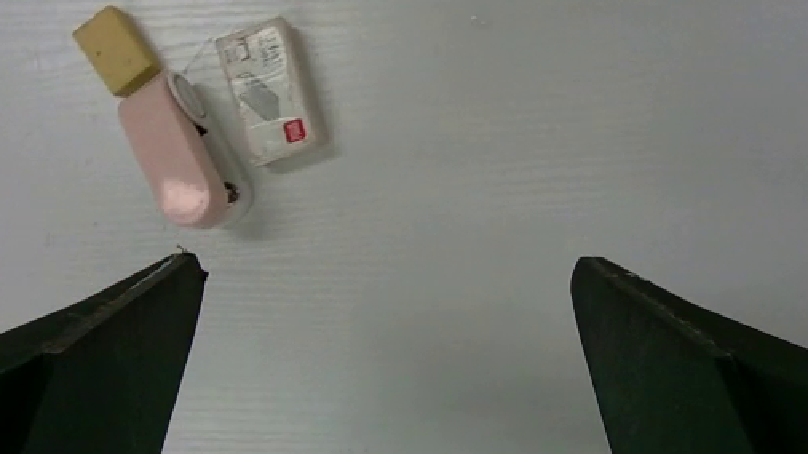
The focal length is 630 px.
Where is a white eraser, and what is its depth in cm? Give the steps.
Location: (262, 64)
Edges: (251, 29), (290, 156)
Size in pixels = √((290 − 251)² + (156 − 29)²) = 133 px
Actual size ≈ 5.4 cm
Depth = focal length × actual size ÷ size in pixels = 630 × 5.4 ÷ 133 = 25.6 cm
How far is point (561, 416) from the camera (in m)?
0.261
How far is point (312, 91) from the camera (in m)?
0.268
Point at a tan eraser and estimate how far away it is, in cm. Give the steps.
Location: (109, 39)
Edges: (95, 66), (141, 34)
Size in pixels = √((141 − 95)² + (66 − 34)²) = 56 px
Actual size ≈ 2.4 cm
Depth = focal length × actual size ÷ size in pixels = 630 × 2.4 ÷ 56 = 27.0 cm
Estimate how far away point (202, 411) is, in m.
0.275
